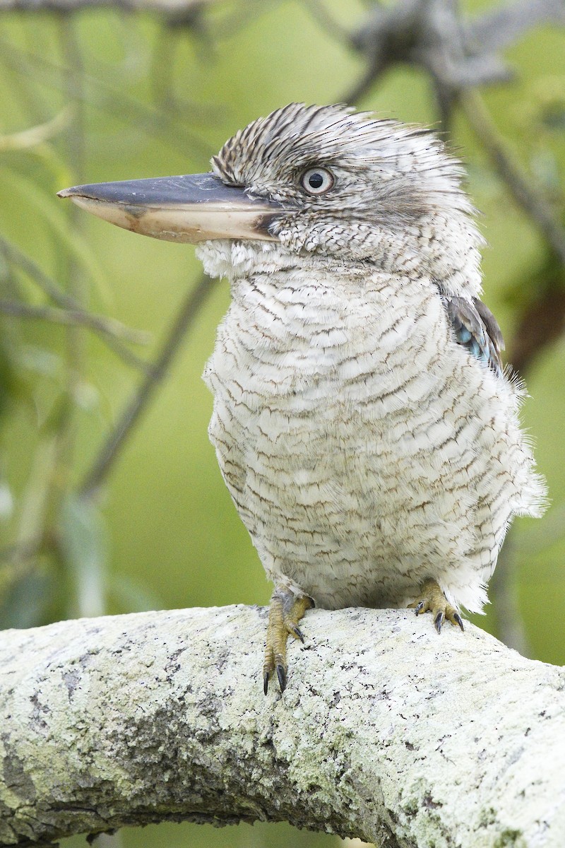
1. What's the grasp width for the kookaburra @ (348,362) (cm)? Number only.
11.0
